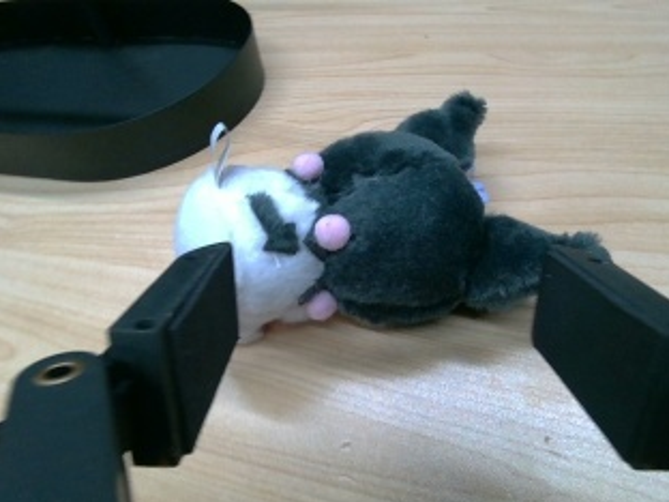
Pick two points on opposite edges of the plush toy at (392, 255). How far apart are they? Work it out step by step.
Actual span: about 6.4 cm
Edges: (354, 136), (414, 322)
Span in the image = sqrt((414 - 354)^2 + (322 - 136)^2) = 195 px
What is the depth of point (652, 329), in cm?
6.9
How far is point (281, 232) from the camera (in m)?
0.136
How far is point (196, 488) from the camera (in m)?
0.137
